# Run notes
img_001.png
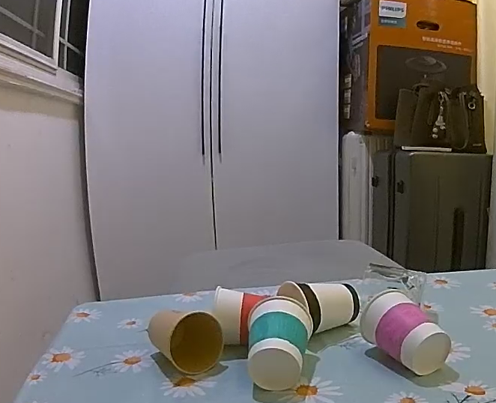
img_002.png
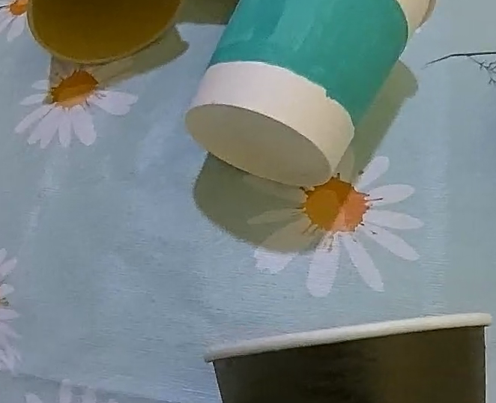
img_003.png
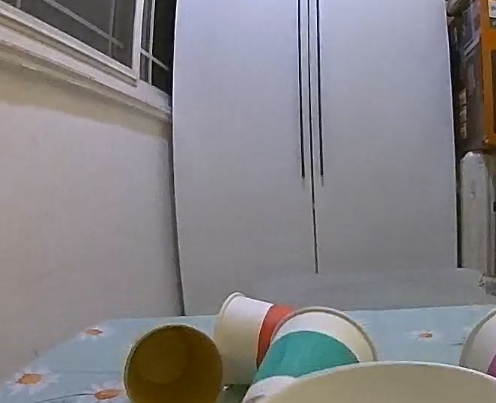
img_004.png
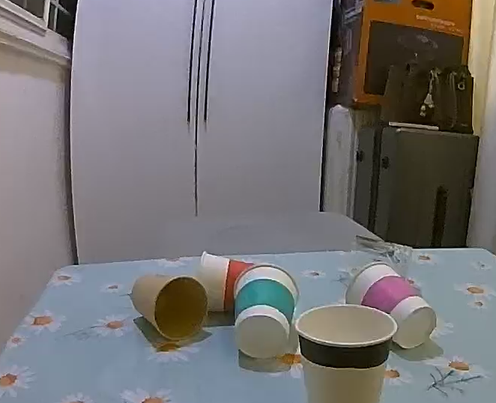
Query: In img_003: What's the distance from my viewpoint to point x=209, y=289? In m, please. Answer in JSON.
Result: {"answer_m": 1.67}
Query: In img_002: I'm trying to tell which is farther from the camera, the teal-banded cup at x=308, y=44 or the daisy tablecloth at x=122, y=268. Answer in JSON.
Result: {"answer": "daisy tablecloth"}
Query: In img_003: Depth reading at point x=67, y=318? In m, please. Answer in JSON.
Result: {"answer_m": 1.01}
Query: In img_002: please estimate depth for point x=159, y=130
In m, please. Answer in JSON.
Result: {"answer_m": 0.19}
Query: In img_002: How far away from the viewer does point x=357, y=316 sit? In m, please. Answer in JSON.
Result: {"answer_m": 0.15}
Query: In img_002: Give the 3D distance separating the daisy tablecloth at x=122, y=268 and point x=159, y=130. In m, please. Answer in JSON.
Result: {"answer_m": 0.06}
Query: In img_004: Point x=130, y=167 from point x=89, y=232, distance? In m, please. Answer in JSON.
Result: {"answer_m": 0.30}
